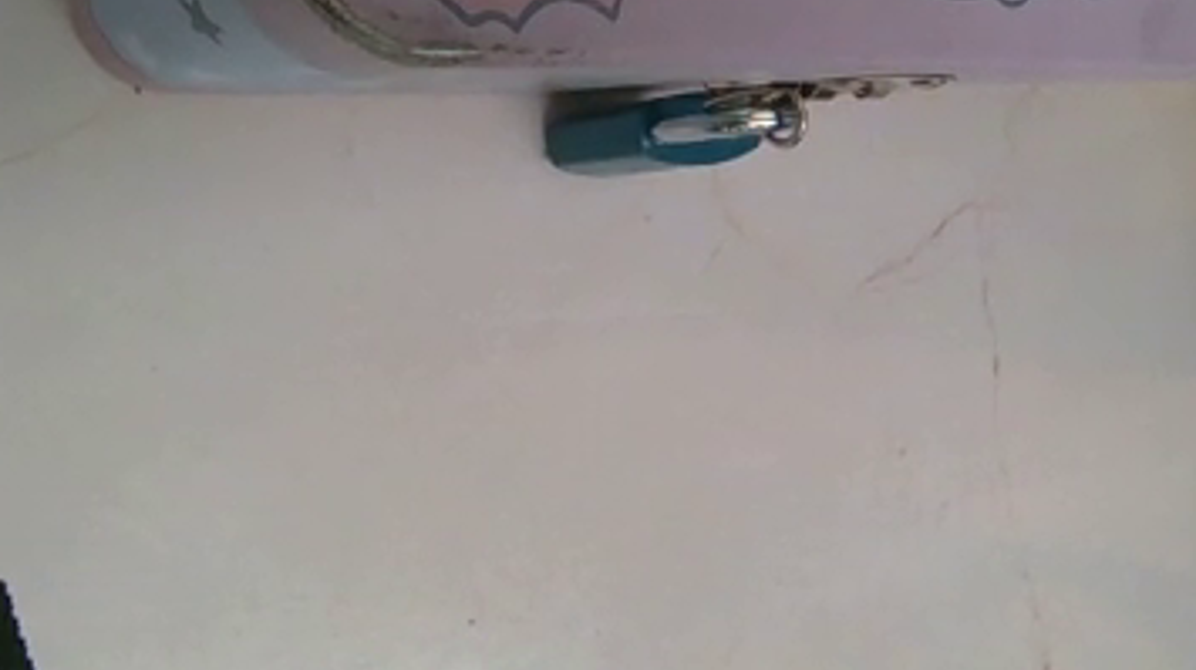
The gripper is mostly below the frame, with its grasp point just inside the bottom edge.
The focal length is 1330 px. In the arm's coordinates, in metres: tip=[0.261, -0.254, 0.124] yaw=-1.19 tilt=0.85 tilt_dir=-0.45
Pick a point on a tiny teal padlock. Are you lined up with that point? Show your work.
Tiny teal padlock: at (675, 129)
Going straight down, the gripper lands at: (157, 475)
Offset right in the image ≈ 0.063 m
Offset up in the image ≈ 0.047 m
Image right, in the arm's axes = (cos(yaw), sin(yaw)) = (cos(-1.19), sin(-1.19)) = (0.372, -0.928)
Image up, in the arm's axes = (-sin(yaw), cos(yaw)) = (0.928, 0.372)
Move = offset right × image right + offset up × image up = 0.063 × (0.372, -0.928) + 0.047 × (0.928, 0.372) = (0.067, -0.041) m
Goal = tip + move = (0.261, -0.254) + (0.067, -0.041) = (0.328, -0.295) m
Distance to move = √(0.067² + (-0.041)²) = 0.079 m
Lined up (within 0.02 m)? 0.079 ≥ 0.02, so no
